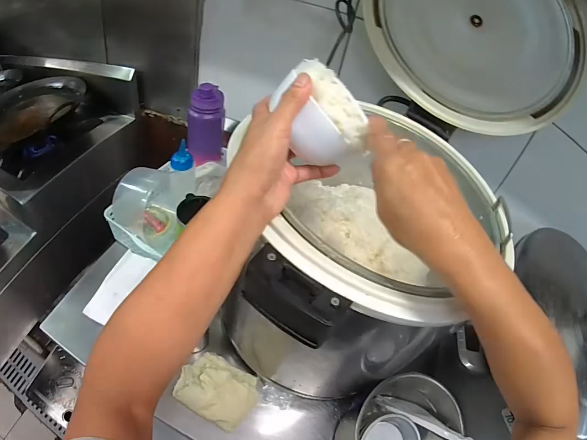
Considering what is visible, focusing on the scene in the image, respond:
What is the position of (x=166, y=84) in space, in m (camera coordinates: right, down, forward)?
(-0.322, -0.376, 0.819)

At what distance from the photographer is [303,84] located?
27.4 cm

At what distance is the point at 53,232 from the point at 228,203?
729 mm

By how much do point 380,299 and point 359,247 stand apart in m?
0.229

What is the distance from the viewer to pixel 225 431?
0.443 m

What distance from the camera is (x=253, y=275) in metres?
0.280

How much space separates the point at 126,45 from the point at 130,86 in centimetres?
12.4

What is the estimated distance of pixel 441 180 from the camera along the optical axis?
0.238 metres

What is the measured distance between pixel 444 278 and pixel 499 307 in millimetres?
48

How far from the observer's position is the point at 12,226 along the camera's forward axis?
0.666 meters

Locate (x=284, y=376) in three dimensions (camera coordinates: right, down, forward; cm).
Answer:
(-1.0, 25.2, 51.1)

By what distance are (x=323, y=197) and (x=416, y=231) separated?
26.4 centimetres

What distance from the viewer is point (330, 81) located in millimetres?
291

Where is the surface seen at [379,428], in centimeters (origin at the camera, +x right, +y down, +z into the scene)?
(14.1, 30.7, 43.3)

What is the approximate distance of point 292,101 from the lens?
0.270 meters

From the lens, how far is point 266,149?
0.262m

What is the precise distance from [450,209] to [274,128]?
0.482 ft

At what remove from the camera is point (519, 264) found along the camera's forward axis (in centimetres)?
44.6
